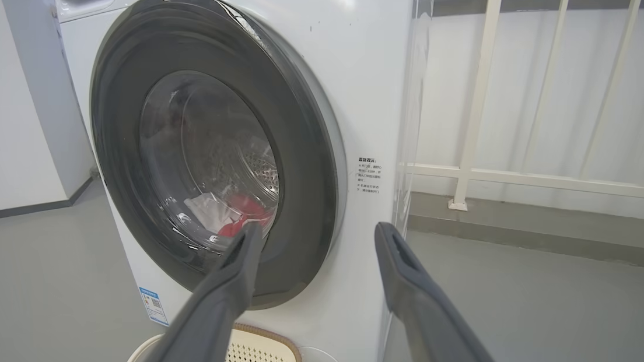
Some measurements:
I need the actual distance from the white railing near (478, 91) to the spot at pixel (428, 231), not the on-screen one. Roughly is fine. Write numbers in words.
Answer: Eighteen inches
How far away does the white railing near (478, 91) sit from the point where this was shot? Roughly is fine. Write numbers in words.
Answer: Thirty-three inches
The spot at pixel (116, 106) is further than the spot at pixel (329, 116) by how much? Roughly is fine. Write numbers in words.
Answer: Four inches
